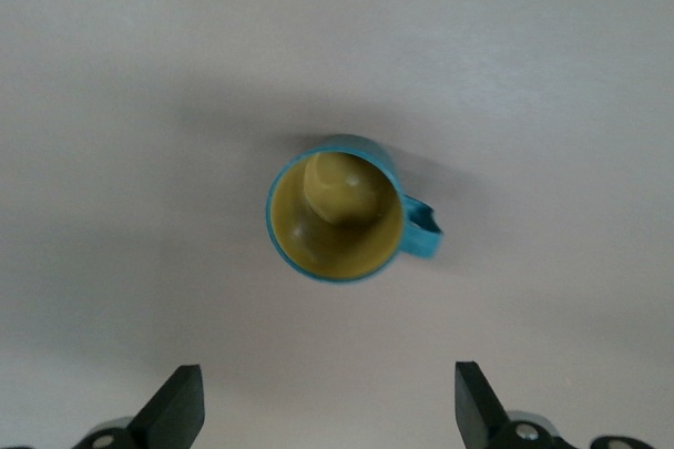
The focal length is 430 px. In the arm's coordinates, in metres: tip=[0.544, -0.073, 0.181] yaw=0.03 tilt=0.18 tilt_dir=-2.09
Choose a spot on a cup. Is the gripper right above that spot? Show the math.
Cup: pixel (340, 215)
Going straight down, the gripper lands at: (361, 235)
Gap right in the image: about -0.016 m
Gap up in the image: about 0.012 m
Image right, in the arm's axes = (cos(yaw), sin(yaw)) = (cos(0.03), sin(0.03)) = (1.000, 0.030)
Image up, in the arm's axes = (-sin(yaw), cos(yaw)) = (-0.030, 1.000)
Move = gap right * image right + gap up * image up = -0.016 * (1.000, 0.030) + 0.012 * (-0.030, 1.000) = (-0.016, 0.012) m
Target = tip + move = (0.544, -0.073) + (-0.016, 0.012) = (0.528, -0.061) m
Distance to move = sqrt((-0.016)^2 + 0.012^2) = 0.02000 m
Lined up (within 0.02 m)? 0.02000 >= 0.02, so no
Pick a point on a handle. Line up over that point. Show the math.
Handle: pixel (422, 234)
Going straight down, the gripper lands at: (361, 235)
Gap right in the image: about 0.044 m
Gap up in the image: about 0.013 m
Image right, in the arm's axes = (cos(yaw), sin(yaw)) = (cos(0.03), sin(0.03)) = (1.000, 0.030)
Image up, in the arm's axes = (-sin(yaw), cos(yaw)) = (-0.030, 1.000)
Move = gap right * image right + gap up * image up = 0.044 * (1.000, 0.030) + 0.013 * (-0.030, 1.000) = (0.044, 0.014) m
Target = tip + move = (0.544, -0.073) + (0.044, 0.014) = (0.588, -0.059) m
Distance to move = sqrt(0.044^2 + 0.014^2) = 0.046 m
Lined up already (within 0.02 m)? 0.046 >= 0.02, so no
